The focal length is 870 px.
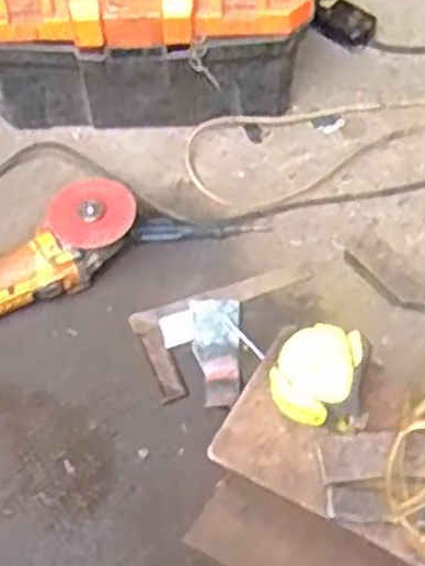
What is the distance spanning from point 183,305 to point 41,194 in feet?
0.831

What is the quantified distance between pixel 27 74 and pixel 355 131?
40.7 centimetres

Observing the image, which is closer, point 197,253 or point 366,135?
point 197,253

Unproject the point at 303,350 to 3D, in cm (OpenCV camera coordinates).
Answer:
(6.2, 4.7, 59.3)

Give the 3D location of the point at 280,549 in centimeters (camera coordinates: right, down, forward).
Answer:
(6.5, 25.2, 80.7)

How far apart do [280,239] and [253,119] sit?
0.589 feet

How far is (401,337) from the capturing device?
0.964 m

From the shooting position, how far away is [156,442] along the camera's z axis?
881 millimetres

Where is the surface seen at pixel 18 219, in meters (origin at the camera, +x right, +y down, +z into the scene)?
(-0.235, -0.076, 1.065)

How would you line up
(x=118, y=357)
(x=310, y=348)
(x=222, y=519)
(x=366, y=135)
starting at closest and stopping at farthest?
(x=310, y=348) → (x=222, y=519) → (x=118, y=357) → (x=366, y=135)

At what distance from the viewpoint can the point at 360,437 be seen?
603mm

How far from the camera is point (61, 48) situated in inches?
38.93

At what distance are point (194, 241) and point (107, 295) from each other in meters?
0.120

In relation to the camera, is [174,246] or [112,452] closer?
[112,452]

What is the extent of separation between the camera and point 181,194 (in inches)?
42.72

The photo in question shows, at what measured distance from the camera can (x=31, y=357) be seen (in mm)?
936

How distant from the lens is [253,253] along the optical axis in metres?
1.016

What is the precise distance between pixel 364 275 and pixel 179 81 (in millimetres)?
314

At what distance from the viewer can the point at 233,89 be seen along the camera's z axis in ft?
3.531

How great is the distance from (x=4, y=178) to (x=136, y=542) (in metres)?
0.500

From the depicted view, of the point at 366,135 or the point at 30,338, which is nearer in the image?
the point at 30,338

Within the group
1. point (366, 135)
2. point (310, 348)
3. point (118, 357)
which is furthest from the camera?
point (366, 135)

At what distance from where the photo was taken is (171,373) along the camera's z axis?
0.925 m
